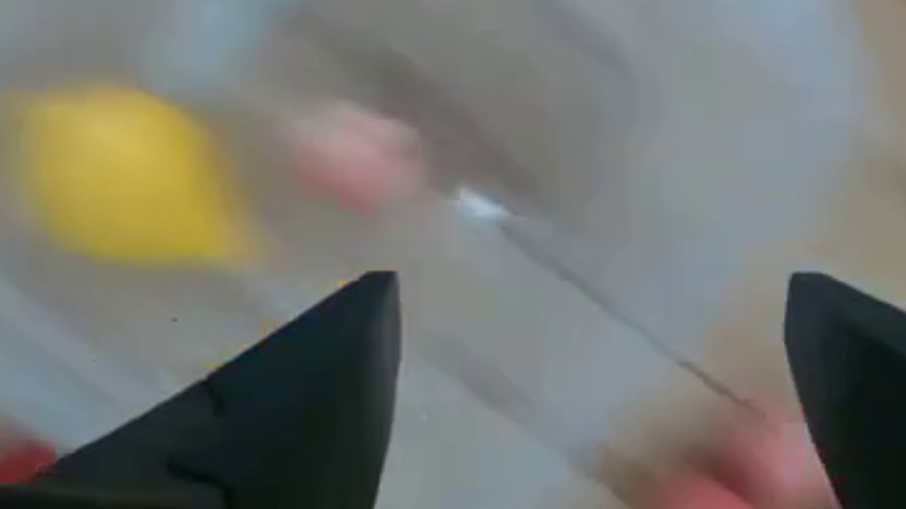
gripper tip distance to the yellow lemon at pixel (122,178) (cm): 14.3
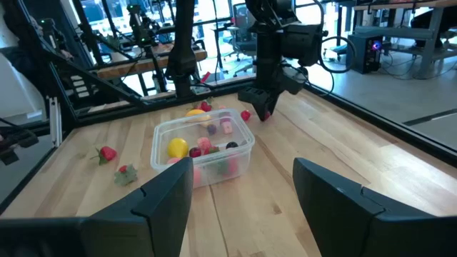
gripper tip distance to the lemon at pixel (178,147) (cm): 34.6
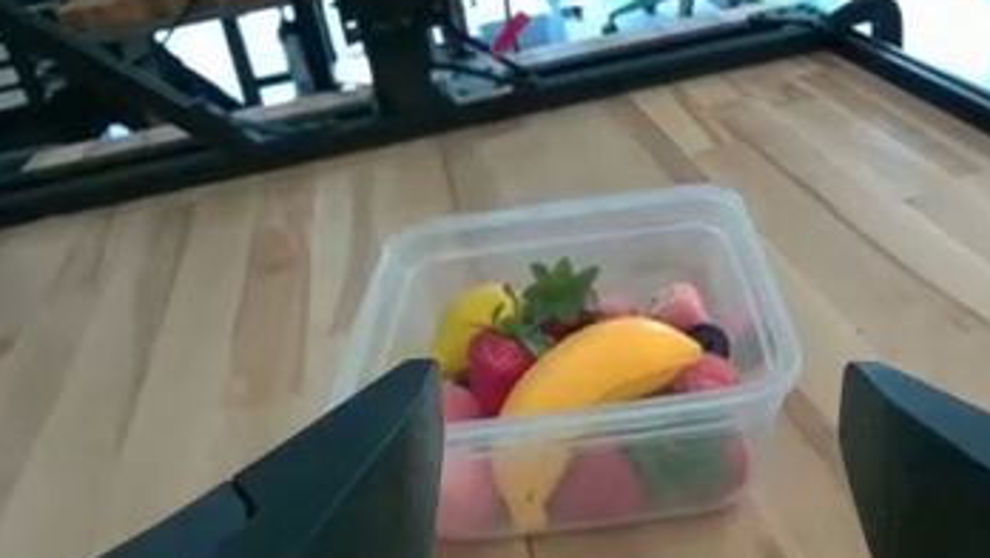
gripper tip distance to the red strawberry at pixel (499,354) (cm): 28.5
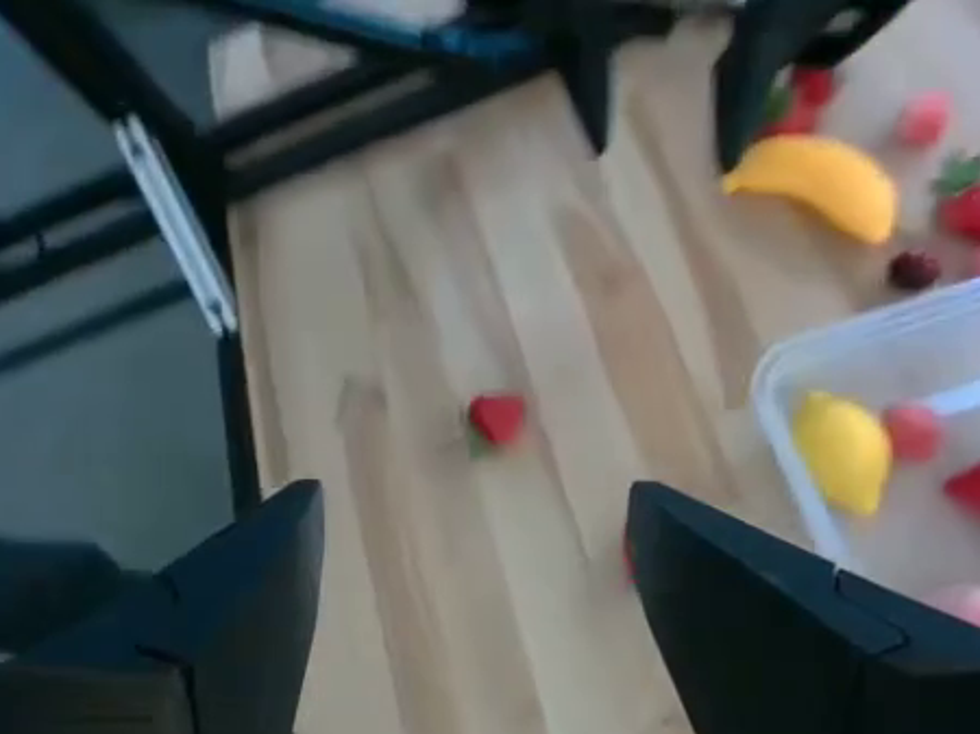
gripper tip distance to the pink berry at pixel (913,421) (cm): 32.5
